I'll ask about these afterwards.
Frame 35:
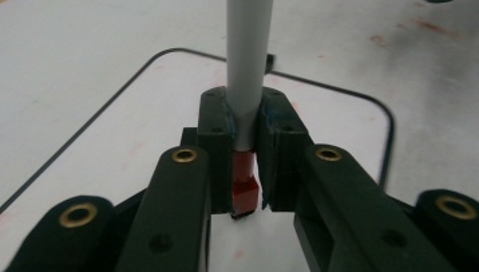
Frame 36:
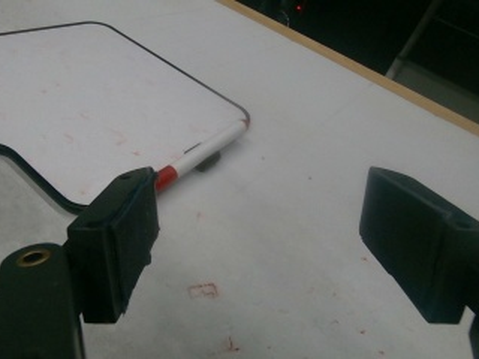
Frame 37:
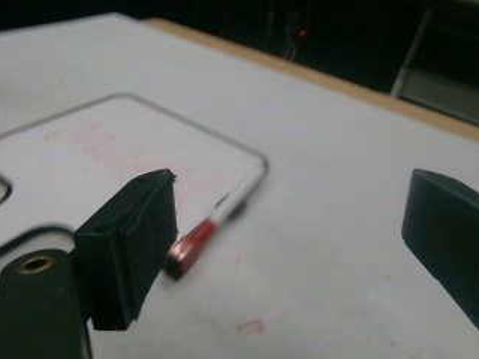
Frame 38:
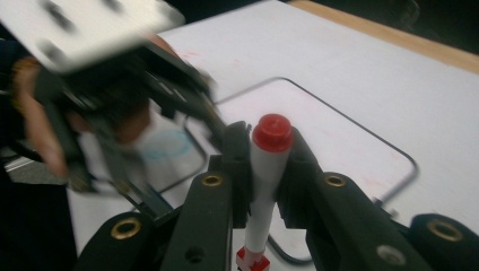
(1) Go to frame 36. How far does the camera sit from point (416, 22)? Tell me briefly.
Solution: Maybe 55.4 inches.
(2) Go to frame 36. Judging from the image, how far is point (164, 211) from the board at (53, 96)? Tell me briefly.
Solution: ~4.9 inches
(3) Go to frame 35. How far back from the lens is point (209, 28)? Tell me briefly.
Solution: Roughly 9.2 inches from the viewpoint.
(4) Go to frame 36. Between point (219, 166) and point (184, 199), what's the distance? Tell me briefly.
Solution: About 1.5 inches, straight-line.
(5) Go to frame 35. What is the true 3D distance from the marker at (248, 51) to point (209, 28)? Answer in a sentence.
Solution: It's about 6.7 inches.
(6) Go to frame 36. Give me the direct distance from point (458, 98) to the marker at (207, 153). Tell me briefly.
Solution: Looks like 63.2 inches.
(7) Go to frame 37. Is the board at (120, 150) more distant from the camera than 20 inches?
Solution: nope
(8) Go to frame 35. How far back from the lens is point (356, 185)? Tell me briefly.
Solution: Approximately 2.5 inches.
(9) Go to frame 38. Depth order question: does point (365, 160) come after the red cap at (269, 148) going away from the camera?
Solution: yep
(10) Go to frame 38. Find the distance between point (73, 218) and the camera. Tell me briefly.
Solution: Maybe 8.4 inches.
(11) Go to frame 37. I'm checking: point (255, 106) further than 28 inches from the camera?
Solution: nope
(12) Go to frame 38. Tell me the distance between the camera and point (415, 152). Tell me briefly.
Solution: Around 9.6 inches.
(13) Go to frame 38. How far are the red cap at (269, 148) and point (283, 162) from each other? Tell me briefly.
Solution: Close to 0.3 inches.
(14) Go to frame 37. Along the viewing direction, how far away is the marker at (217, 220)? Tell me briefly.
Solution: 9.2 inches or so.
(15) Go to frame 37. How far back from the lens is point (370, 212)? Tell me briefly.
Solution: Approximately 10.3 inches.
